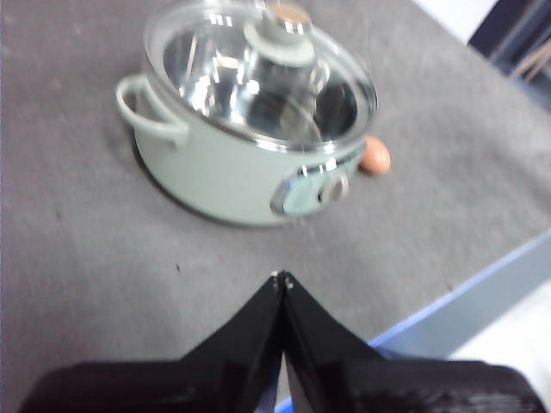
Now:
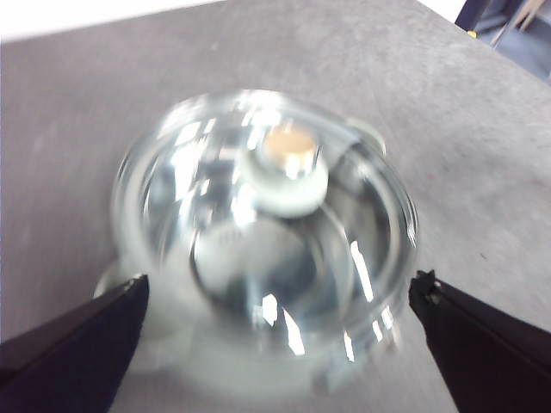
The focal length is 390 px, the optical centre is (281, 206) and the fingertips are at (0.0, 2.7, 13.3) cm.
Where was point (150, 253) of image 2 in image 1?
[167, 76]
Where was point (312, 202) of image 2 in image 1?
[298, 62]
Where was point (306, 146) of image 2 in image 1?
[300, 18]
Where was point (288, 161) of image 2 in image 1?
[287, 22]
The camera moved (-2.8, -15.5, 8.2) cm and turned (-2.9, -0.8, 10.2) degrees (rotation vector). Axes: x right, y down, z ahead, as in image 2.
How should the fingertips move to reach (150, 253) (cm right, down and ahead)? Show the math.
Same point in image 1: (167, 76)
Lens distortion: small
Without the rotation = (167, 76) rotated by (2.9, 0.8, -10.2) degrees = (148, 77)
Shift in y = 77 - 253 = -176 px
Pixels from centre = 77 - 206 = -129 px
Depth = (focal length * move down - pixels from centre * move ahead) / shift = (390 * (-15.5) - (-129) * 8.2) / (-176) = (-6045 - (-1057.8)) / (-176) = -4987.2 / (-176) = 28.3 cm
Right of the camera = (x - centre x) * depth / focal length = (150 - 281) * 28.3 / 390 = -9.5 cm
Down from the camera = (y - centre y) * depth / focal length = (253 - 206) * 28.3 / 390 = 3.4 cm
From the fingertips = (right, down, depth) - fingertips = (-9.5, 3.4, 28.3) - (0.0, 2.7, 13.3) = (-9.5, 0.7, 15.0) cm
Would the fingertips close on that exact spot? no
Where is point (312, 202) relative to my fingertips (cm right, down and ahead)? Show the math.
Same point in image 1: (298, 62)
Lens distortion: small
Without the rotation = (298, 62) rotated by (2.9, 0.8, -10.2) degrees = (276, 38)
Shift in y = 38 - 202 = -164 px
Pixels from centre = 38 - 206 = -168 px
Depth = (focal length * move down - pixels from centre * move ahead) / shift = (390 * (-15.5) - (-168) * 8.2) / (-164) = (-6045 - (-1377.6)) / (-164) = -4667.4 / (-164) = 28.5 cm
Right of the camera = (x - centre x) * depth / focal length = (312 - 281) * 28.5 / 390 = 2.3 cm
Down from the camera = (y - centre y) * depth / focal length = (202 - 206) * 28.5 / 390 = -0.3 cm
From the fingertips = (right, down, depth) - fingertips = (2.3, -0.3, 28.5) - (0.0, 2.7, 13.3) = (2.3, -3.0, 15.2) cm
Would the fingertips close on that exact spot? no
